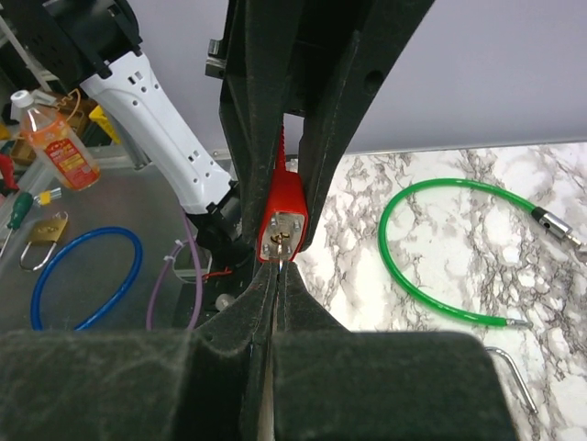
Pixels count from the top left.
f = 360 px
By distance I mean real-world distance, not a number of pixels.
the spot at pixel (77, 322) / the spot at pixel (182, 204) distance ... 27 cm
distance from the spot at pixel (515, 406) to the spot at pixel (484, 110) ... 52 cm
the spot at pixel (173, 302)-the spot at pixel (484, 110) closer to camera ... the spot at pixel (173, 302)
